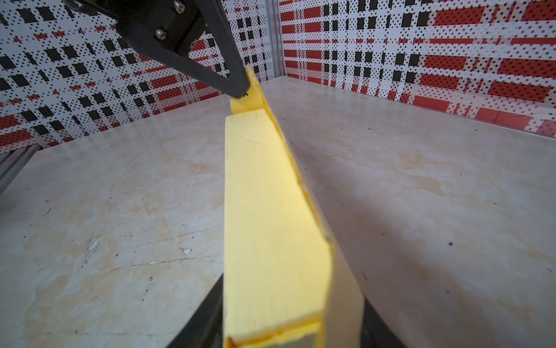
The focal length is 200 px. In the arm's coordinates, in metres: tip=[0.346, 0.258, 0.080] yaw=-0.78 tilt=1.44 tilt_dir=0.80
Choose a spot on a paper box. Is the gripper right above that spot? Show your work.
Paper box: pixel (264, 210)
Where the gripper would land: (279, 281)
Offset right in the image ≈ -0.004 m
Offset up in the image ≈ 0.013 m
Image right, in the arm's axes = (cos(yaw), sin(yaw)) = (cos(-0.78), sin(-0.78)) = (0.711, -0.703)
Image up, in the arm's axes = (-sin(yaw), cos(yaw)) = (0.703, 0.711)
Move = offset right × image right + offset up × image up = -0.004 × (0.711, -0.703) + 0.013 × (0.703, 0.711) = (0.006, 0.012) m
Target = tip + move = (0.346, 0.258) + (0.006, 0.012) = (0.352, 0.270) m
Length of the move = √(0.006² + 0.012²) = 0.013 m
Lined up (within 0.02 m)? 0.013 < 0.02, so yes
